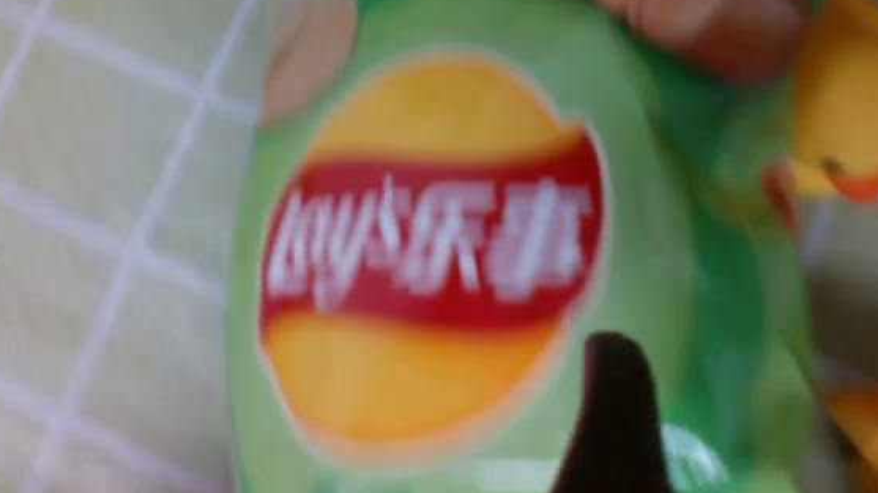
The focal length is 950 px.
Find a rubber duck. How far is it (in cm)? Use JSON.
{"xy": [850, 120], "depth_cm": 18.7}
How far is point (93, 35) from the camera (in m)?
0.238
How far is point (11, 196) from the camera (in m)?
0.232
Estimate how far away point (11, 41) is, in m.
0.238
